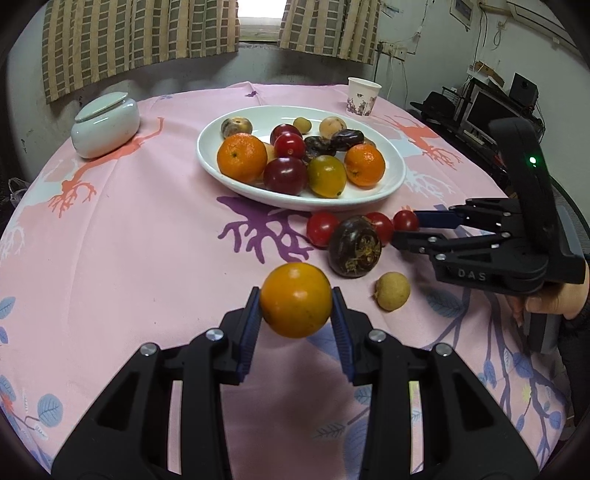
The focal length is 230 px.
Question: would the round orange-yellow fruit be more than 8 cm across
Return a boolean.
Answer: False

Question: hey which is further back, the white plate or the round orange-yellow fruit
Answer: The white plate

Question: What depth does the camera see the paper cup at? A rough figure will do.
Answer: 38 cm

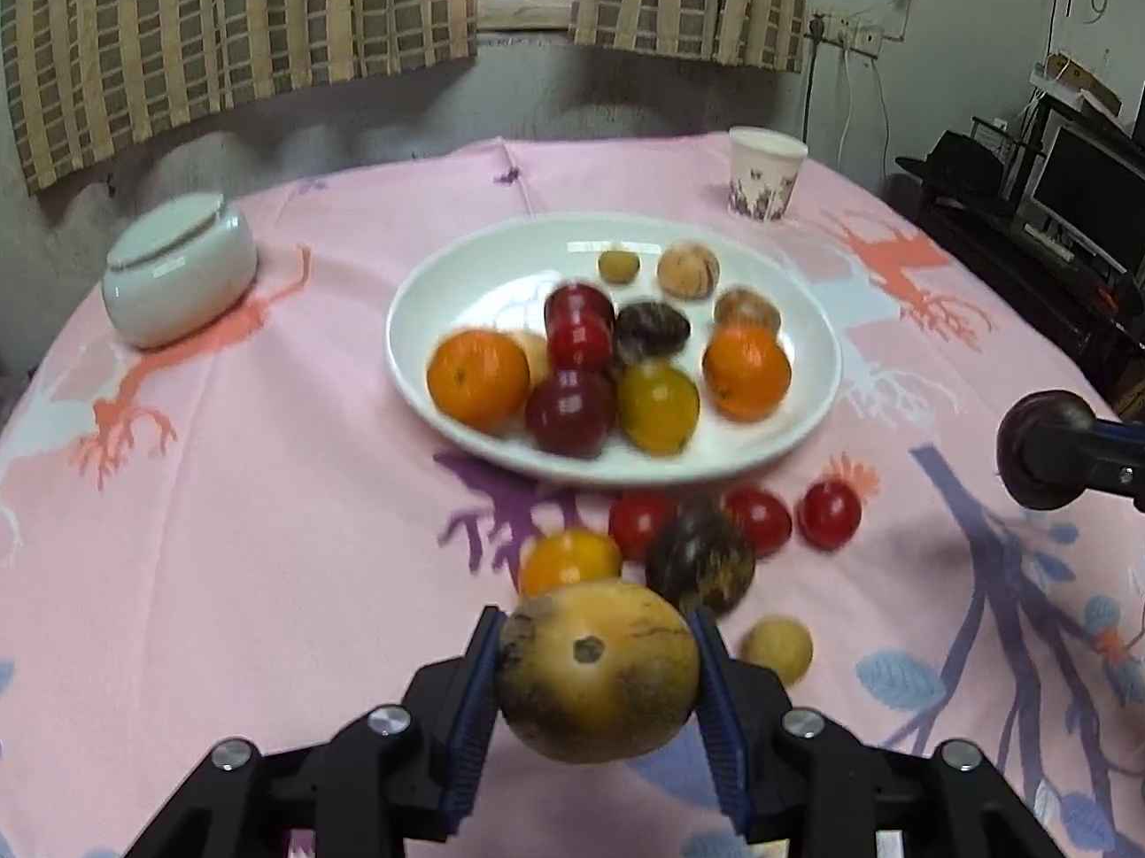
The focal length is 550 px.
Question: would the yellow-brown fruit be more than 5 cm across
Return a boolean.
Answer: False

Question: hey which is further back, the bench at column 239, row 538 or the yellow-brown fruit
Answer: The bench

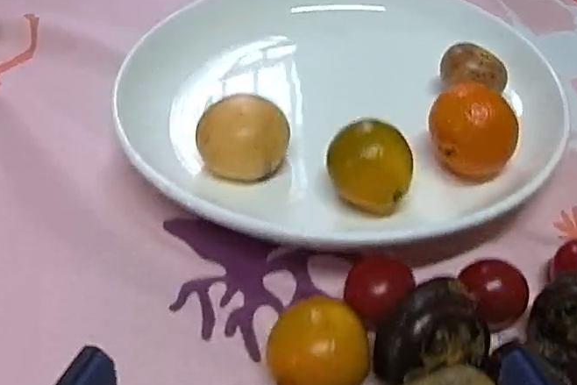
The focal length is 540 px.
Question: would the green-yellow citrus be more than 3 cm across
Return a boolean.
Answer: True

